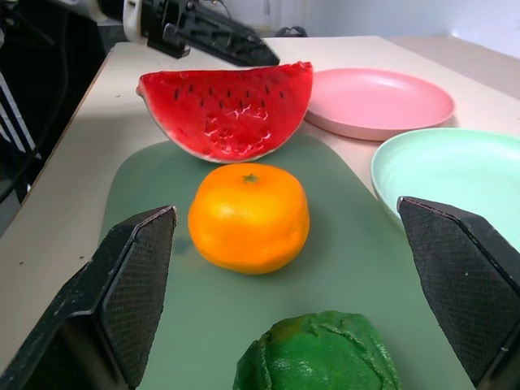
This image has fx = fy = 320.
Q1. Two claims: the orange @ (248, 217) is to the left of the bumpy dark-green vegetable @ (327, 349), or the orange @ (248, 217) is to the right of the bumpy dark-green vegetable @ (327, 349), from the camera's view. Which direction appears in the true claim: right or left?
A1. Left.

Q2. In the OpenGL convention, where the camera looks down the negative z axis, which object has a z value nearer to zero, the orange @ (248, 217) or the bumpy dark-green vegetable @ (327, 349)?
A2. The bumpy dark-green vegetable.

Q3. To make 'the bumpy dark-green vegetable @ (327, 349) is ___ the camera than the orange @ (248, 217)' false, which would you put in the blank, closer to or farther from?
A3. Farther from.

